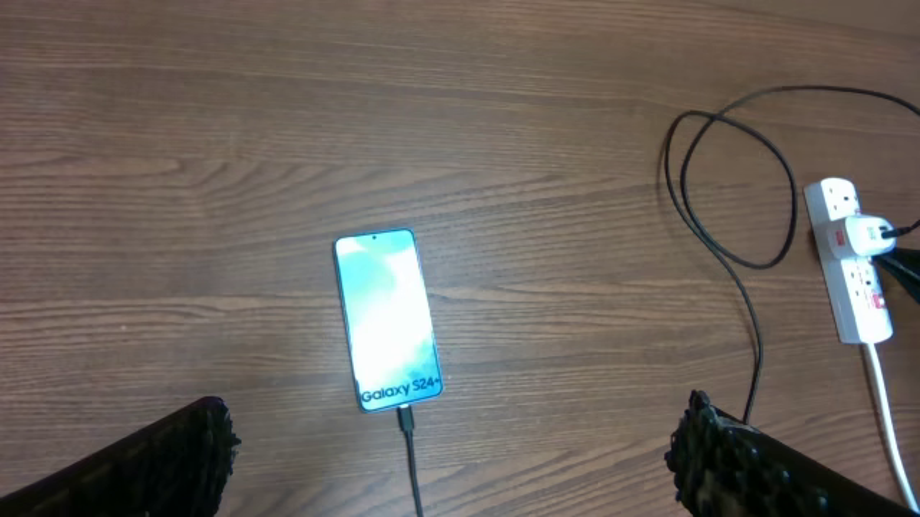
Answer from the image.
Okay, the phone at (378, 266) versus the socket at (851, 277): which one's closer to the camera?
the phone
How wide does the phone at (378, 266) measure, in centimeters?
~7.5 cm
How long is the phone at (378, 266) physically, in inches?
~6.1 in
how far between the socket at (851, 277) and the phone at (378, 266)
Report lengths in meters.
~0.566 m
